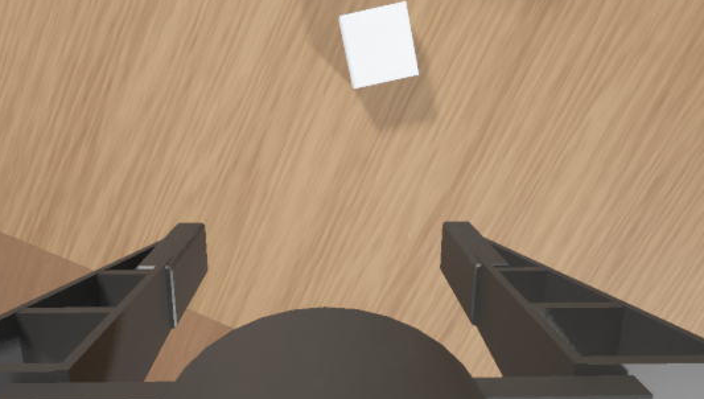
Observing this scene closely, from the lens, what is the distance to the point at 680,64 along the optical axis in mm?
314

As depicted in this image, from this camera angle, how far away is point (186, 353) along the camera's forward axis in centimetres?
124.6

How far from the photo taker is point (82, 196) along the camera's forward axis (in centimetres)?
31.9

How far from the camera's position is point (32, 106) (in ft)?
0.980

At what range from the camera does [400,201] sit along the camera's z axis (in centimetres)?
33.2

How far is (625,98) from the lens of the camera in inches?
12.56

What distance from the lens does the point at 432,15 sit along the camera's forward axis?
11.65 inches

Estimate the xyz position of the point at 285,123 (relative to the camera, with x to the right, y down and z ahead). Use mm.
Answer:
(-48, -55, 312)

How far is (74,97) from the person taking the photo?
299 mm

